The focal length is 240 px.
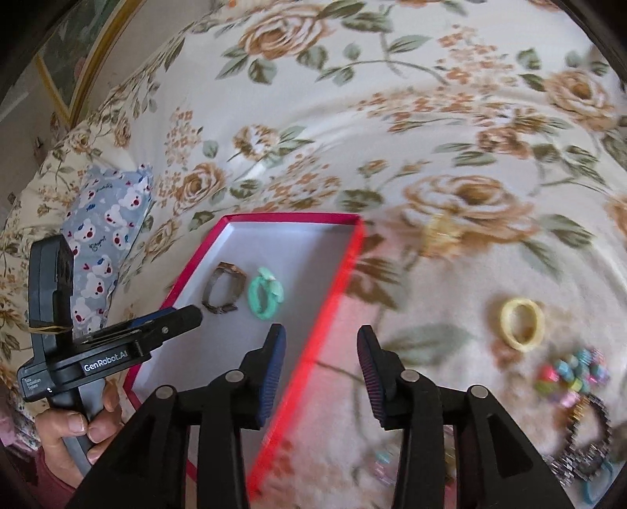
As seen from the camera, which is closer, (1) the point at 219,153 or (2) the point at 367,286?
(2) the point at 367,286

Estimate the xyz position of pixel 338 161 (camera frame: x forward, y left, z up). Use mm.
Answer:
(342, -30, 163)

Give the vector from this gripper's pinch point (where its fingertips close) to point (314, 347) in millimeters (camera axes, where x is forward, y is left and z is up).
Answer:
(48, 4, -24)

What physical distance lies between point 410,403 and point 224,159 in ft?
1.747

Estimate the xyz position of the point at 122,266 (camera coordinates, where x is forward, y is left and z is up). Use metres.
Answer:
(0.536, 0.574, 0.005)

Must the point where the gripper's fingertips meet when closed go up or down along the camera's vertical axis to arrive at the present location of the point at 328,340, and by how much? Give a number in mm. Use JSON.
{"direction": "down", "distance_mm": 24}

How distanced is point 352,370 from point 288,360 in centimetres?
5.7

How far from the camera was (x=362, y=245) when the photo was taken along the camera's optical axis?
0.242m

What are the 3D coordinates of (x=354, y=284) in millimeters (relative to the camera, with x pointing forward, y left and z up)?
(220, -33, -15)

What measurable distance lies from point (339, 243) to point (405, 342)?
0.122m

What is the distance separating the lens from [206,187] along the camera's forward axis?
48.5 cm

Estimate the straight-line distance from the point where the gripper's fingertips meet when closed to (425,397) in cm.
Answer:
7.3

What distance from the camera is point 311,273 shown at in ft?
0.792

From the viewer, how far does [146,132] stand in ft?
1.552

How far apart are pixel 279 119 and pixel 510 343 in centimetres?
48.1

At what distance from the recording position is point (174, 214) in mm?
518

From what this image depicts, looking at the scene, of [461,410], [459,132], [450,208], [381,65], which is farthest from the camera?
[381,65]

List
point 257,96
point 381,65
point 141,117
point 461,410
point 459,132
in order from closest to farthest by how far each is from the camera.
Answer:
1. point 461,410
2. point 459,132
3. point 381,65
4. point 257,96
5. point 141,117

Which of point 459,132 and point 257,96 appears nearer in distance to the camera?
point 459,132

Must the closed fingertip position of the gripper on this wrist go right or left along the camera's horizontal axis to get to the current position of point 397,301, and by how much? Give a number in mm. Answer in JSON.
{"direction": "right", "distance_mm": 64}

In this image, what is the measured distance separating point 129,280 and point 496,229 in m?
0.699

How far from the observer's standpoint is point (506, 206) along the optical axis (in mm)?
183

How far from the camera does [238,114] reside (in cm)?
39.8

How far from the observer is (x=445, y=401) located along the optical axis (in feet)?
0.219

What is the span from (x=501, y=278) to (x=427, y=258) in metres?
0.069

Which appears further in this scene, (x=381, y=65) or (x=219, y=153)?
(x=219, y=153)

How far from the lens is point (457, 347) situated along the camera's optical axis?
0.145 meters
